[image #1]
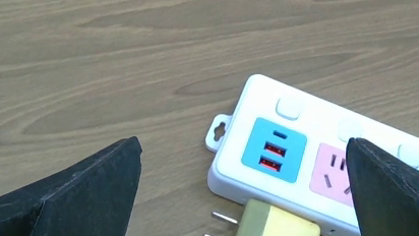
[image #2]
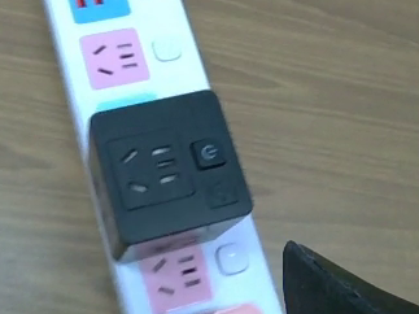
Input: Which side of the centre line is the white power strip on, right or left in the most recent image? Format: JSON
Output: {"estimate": "left"}
